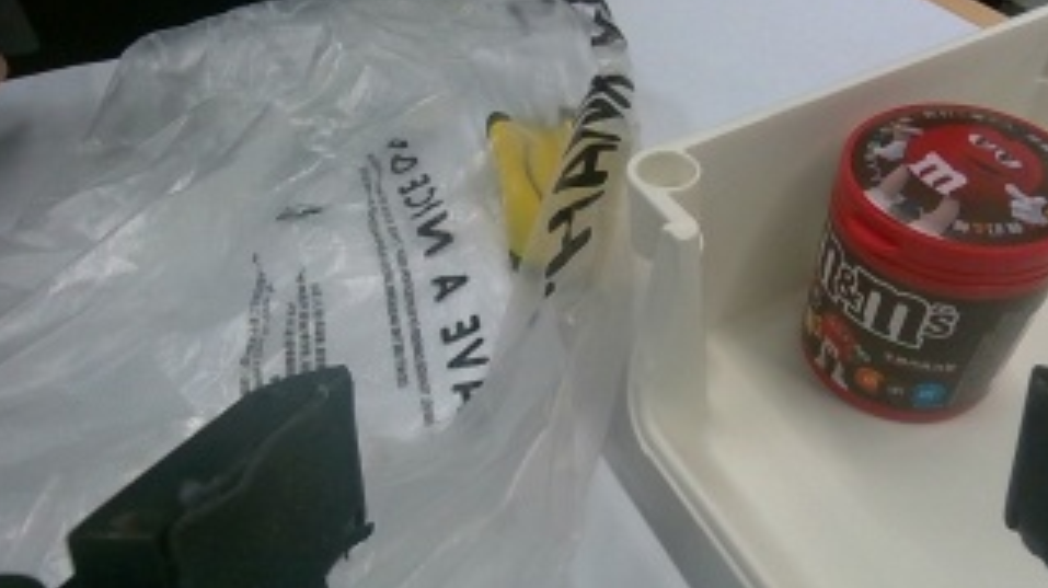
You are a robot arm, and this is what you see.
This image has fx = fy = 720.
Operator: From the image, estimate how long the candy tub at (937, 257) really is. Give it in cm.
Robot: 9.3
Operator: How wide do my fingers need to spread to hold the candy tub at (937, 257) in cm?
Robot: 5.8
